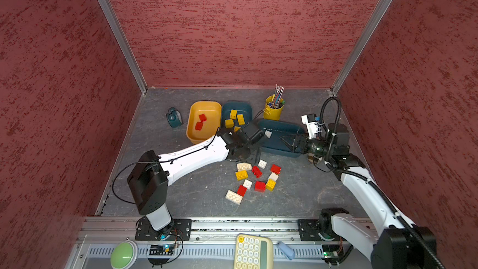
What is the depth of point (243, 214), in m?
0.792
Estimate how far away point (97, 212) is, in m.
0.837
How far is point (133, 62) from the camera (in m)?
1.108
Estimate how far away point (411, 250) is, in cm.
43.5
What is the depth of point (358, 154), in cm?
101.8
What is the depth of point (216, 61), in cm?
112.1
